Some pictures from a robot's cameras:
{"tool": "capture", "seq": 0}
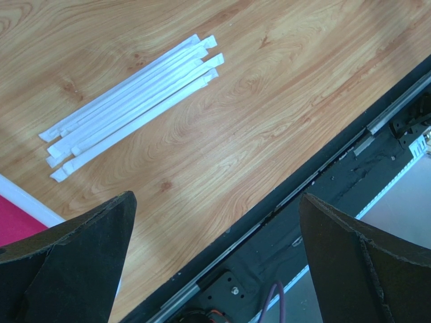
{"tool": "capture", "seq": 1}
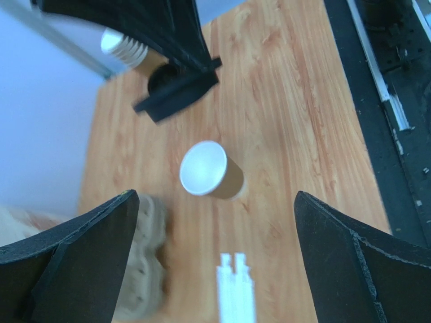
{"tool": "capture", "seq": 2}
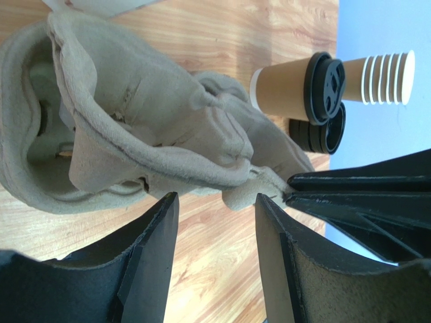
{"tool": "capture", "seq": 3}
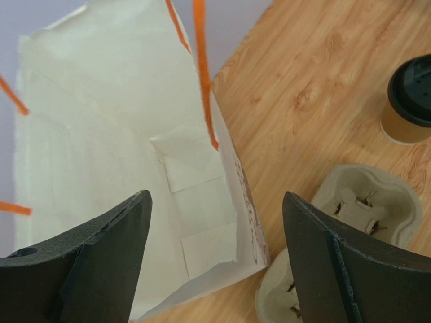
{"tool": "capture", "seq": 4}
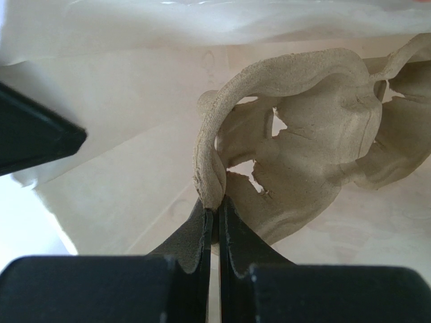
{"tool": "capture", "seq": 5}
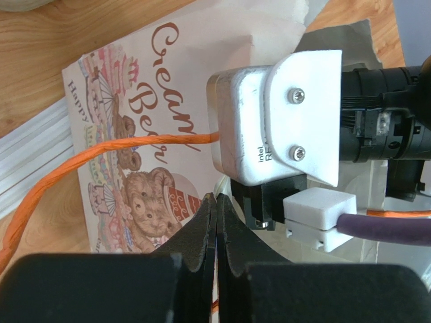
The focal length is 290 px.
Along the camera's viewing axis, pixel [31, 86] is 0.30 m out.
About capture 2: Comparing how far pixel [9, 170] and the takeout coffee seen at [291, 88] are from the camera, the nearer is pixel [9, 170].
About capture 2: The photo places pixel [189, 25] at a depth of 0.30 m.
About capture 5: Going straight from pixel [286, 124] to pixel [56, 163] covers 0.30 m.
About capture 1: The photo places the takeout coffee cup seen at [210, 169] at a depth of 0.52 m.
